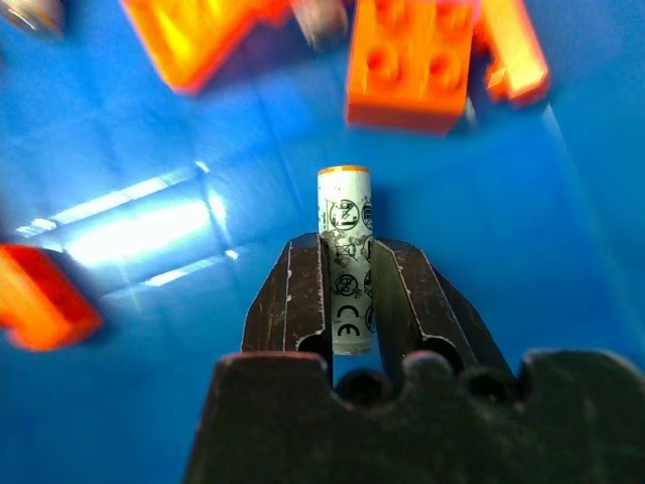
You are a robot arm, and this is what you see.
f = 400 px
### If you measured from the camera, would the battery at pixel <345, 211> or the spot at pixel <410, 289> be closer?
the spot at pixel <410, 289>

### distance from camera to the spot at pixel <162, 256> in centimetres?
Somewhere near 12.3 cm.

### I want to know how far the spot at pixel <272, 140> is from the camera. (Unit: centimetres)
Maybe 12.5 cm.

### What's the distance to the spot at pixel <417, 64> from the camera position in centimetres?
About 10.5 cm from the camera.

### Under 17 cm from the camera, the spot at pixel <67, 148>?
yes

